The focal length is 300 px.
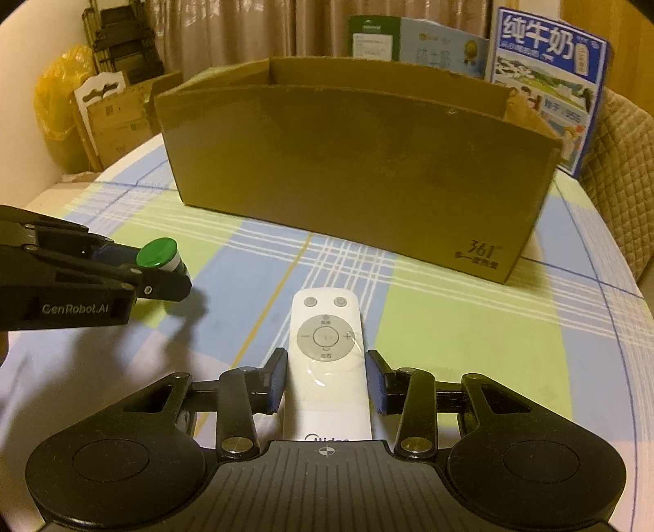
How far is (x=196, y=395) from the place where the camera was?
85 millimetres

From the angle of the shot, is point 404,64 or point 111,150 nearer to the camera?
point 404,64

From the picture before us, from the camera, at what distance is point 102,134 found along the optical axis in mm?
941

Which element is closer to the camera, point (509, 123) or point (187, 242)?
point (509, 123)

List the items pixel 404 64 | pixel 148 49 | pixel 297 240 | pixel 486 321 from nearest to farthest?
pixel 486 321 → pixel 297 240 → pixel 404 64 → pixel 148 49

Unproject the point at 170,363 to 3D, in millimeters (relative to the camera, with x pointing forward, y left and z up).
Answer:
(174, 101, -51)

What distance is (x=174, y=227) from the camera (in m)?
0.278

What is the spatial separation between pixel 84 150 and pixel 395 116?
1527mm

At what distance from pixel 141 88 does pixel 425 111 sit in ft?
3.817

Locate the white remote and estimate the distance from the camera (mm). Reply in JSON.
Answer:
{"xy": [327, 360], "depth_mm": 139}

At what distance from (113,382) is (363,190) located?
222 mm

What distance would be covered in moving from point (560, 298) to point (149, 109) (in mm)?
1278

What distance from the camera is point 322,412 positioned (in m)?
0.122

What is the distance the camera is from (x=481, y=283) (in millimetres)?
223

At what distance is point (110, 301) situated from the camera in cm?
10.7

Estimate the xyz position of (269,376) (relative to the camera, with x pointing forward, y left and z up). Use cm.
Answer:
(10.3, 2.0, -3.3)

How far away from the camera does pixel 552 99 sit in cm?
34.9

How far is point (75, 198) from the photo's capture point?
34.6 cm
